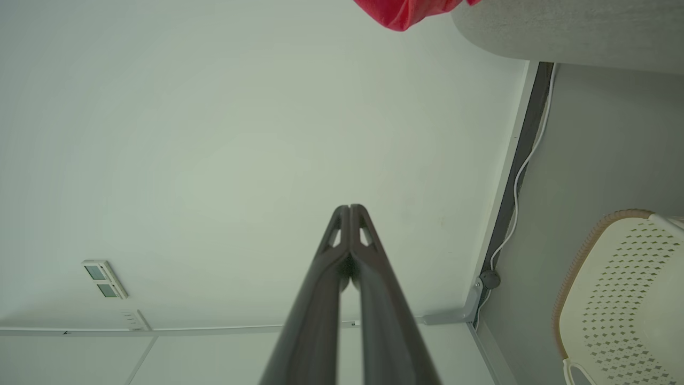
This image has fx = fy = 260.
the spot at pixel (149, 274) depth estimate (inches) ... 30
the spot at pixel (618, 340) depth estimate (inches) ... 15
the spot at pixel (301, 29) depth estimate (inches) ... 20
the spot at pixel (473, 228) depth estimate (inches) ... 29
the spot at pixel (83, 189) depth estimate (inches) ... 25
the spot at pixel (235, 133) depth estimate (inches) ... 23
